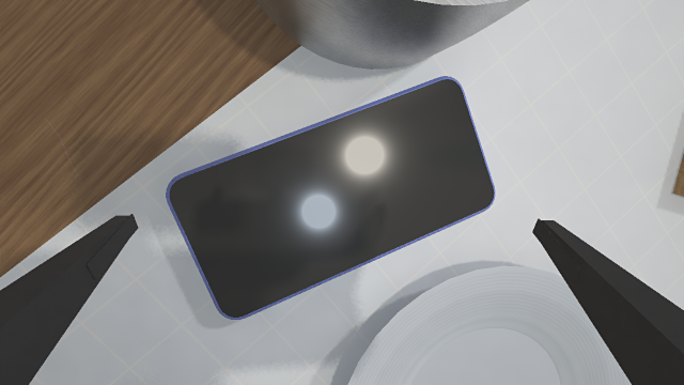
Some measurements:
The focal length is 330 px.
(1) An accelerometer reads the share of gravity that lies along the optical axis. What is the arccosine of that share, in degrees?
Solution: Approximately 11°.
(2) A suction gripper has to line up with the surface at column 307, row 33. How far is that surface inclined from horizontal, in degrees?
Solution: Approximately 85°.
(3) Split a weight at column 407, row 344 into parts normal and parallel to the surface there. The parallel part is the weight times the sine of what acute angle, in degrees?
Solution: Approximately 11°.
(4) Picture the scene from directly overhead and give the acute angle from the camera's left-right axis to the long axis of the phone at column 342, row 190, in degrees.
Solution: Approximately 21°.
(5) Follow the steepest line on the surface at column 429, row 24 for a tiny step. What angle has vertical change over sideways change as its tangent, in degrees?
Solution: Approximately 89°.
